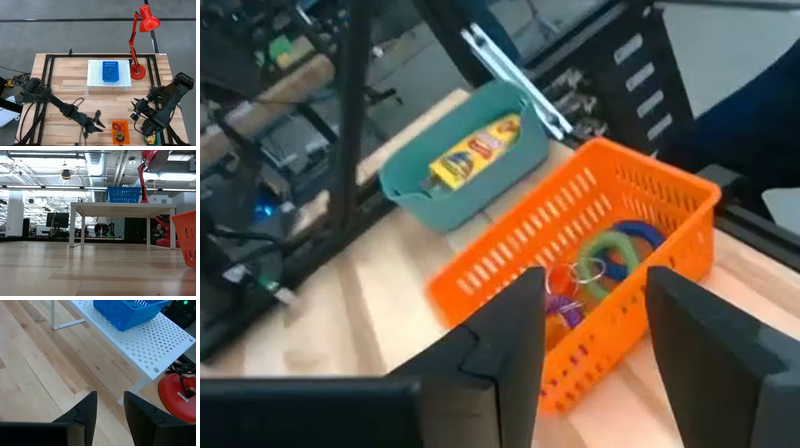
the teal tray @ x=476, y=190 side-to-side offset from the fingertips = 85 millimetres left
remaining gripper advance to the teal tray @ x=476, y=190 = 283 millimetres
